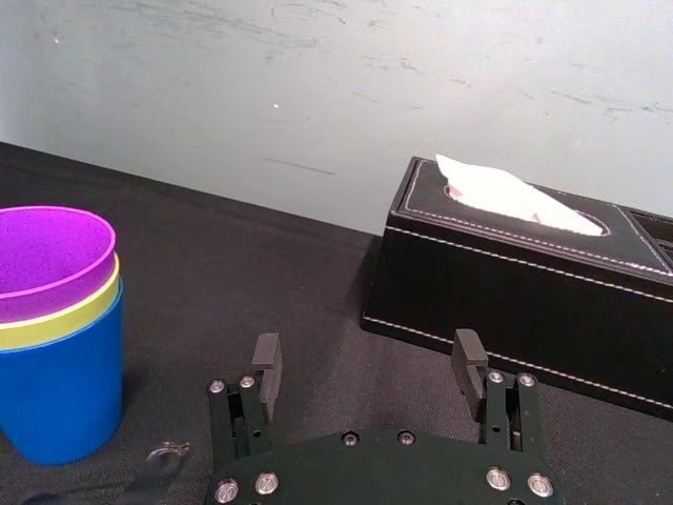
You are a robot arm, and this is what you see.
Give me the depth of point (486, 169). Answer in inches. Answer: around 11.7 inches
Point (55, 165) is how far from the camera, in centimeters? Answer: around 44.5 centimeters
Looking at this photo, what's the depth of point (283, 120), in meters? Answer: around 0.655 meters
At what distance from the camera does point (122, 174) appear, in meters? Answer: around 0.450 meters
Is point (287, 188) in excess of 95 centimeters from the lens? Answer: no
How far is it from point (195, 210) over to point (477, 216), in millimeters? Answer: around 273 millimeters
